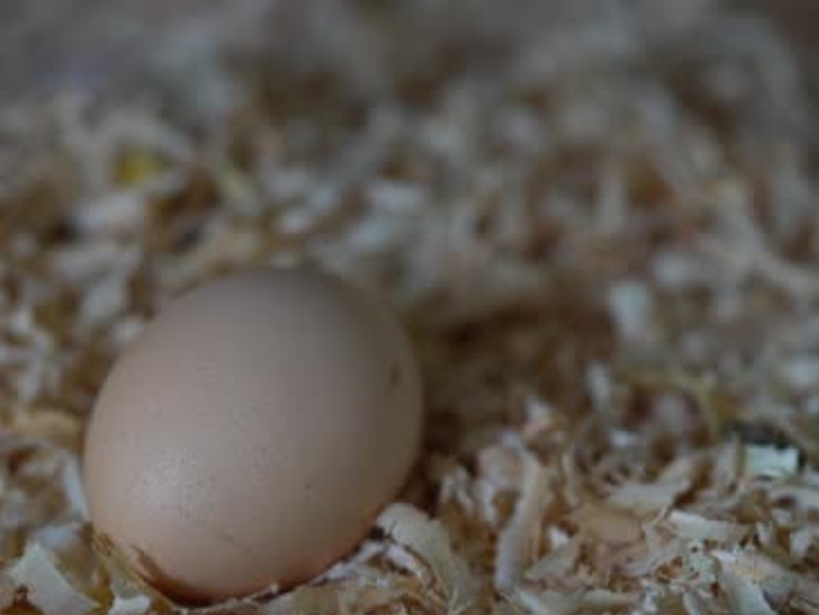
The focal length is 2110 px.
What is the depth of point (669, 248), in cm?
39.5
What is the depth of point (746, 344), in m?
0.366
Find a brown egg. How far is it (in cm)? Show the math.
Position in the image: (254, 432)
Endpoints: (124, 548), (389, 315)
Size in the image = sqrt((389 - 124)^2 + (548 - 315)^2) = 353 px
Physical size ≈ 5.0 cm
Depth = focal length * physical size / size in the image = 2110 * 5.0 / 353 = 29.9 cm
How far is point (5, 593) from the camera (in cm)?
29.7
